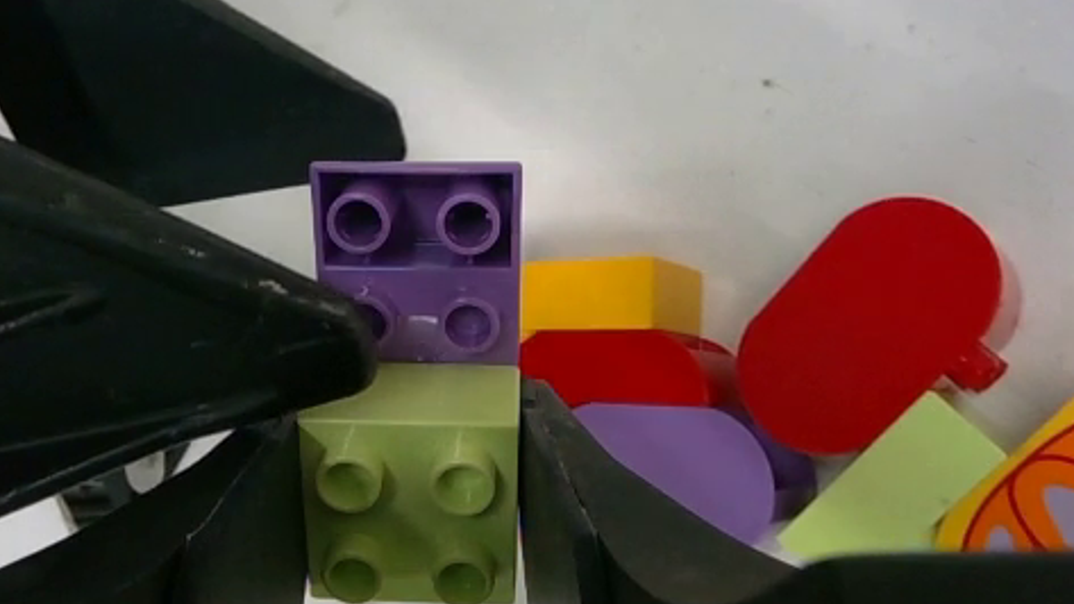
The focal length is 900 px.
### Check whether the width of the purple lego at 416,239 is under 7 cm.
yes

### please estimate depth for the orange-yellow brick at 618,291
approx. 23.4 cm

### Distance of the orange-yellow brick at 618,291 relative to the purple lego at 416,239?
approx. 10.9 cm

